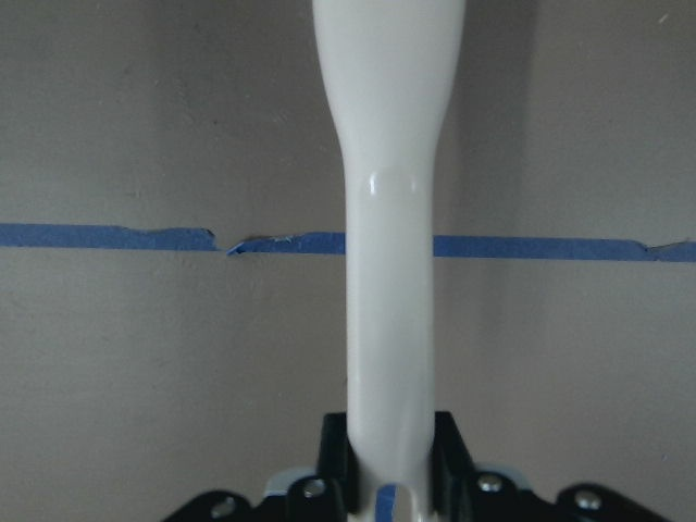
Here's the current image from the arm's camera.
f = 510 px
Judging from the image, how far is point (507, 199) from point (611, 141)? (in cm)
4.8 centimetres
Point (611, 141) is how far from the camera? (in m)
0.210 metres
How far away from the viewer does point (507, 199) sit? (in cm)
21.4 centimetres
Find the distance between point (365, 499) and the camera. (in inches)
5.1 inches
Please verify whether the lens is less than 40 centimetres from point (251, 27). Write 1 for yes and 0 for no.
1
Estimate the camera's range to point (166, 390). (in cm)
23.7 centimetres
